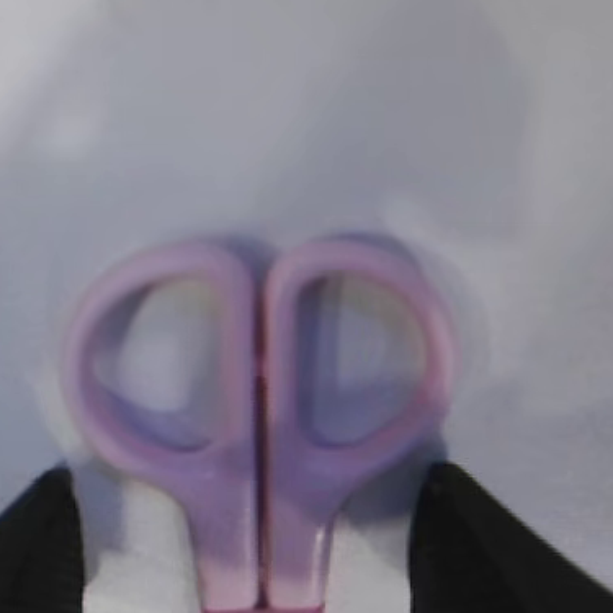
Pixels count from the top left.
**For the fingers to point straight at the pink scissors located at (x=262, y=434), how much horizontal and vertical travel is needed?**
0.1 inches to the right, then 0.5 inches up

